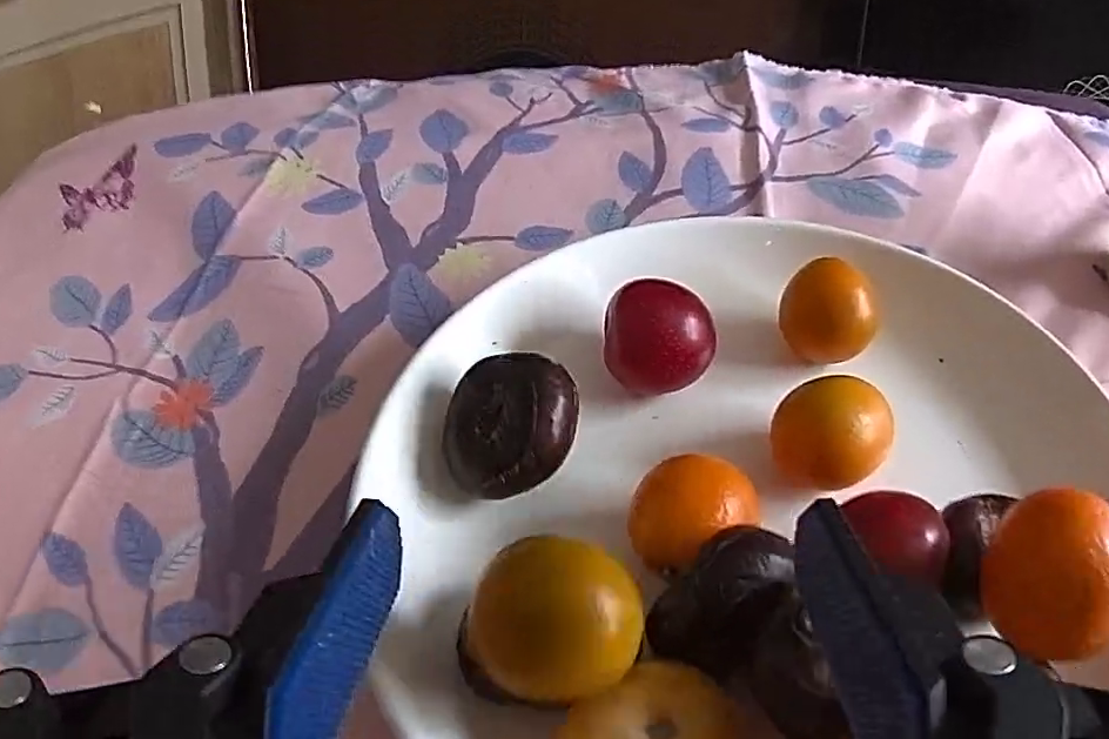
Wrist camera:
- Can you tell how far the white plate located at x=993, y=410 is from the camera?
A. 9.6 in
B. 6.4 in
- A
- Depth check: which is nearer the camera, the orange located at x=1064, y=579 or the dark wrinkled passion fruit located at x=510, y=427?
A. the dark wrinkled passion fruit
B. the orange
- B
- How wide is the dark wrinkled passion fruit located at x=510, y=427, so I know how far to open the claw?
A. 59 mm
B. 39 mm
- B
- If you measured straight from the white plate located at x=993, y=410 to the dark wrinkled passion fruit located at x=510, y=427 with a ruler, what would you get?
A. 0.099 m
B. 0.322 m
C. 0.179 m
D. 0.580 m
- C
